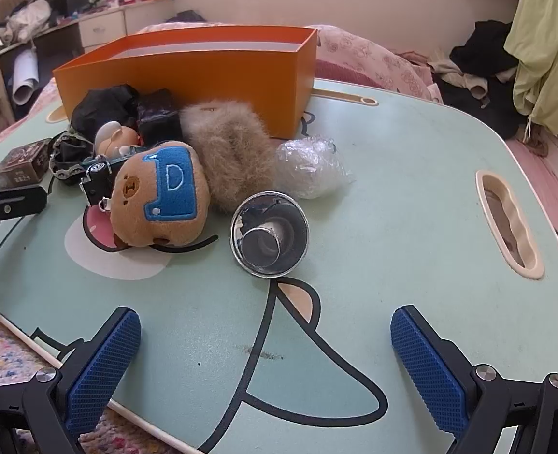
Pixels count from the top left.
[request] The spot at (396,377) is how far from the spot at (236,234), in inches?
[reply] 3.6 in
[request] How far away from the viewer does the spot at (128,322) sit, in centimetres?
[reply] 10.0 cm
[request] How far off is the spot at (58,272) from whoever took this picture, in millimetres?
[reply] 131 mm
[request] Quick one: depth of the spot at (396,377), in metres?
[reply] 0.104 m
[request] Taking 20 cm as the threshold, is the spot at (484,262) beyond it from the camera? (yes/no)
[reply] No
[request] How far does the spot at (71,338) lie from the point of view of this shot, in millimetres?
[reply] 106 mm
